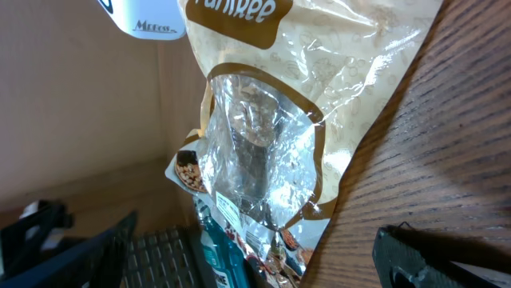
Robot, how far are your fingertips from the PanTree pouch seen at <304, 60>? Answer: 0.07 meters
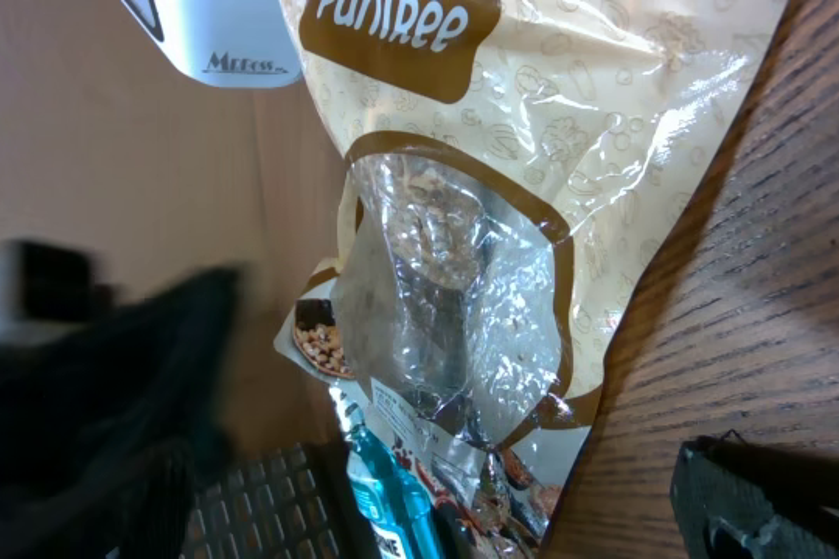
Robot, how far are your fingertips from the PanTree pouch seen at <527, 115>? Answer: 0.07 meters
